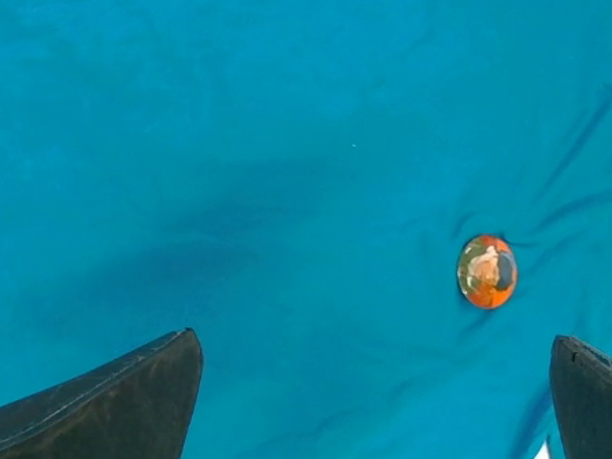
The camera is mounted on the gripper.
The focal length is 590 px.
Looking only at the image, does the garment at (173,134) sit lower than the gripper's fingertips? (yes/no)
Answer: no
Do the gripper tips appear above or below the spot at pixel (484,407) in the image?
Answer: above
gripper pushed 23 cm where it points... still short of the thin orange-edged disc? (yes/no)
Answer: no
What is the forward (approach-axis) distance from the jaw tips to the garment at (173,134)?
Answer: 15.1 cm
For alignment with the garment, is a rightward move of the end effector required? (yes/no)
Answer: no
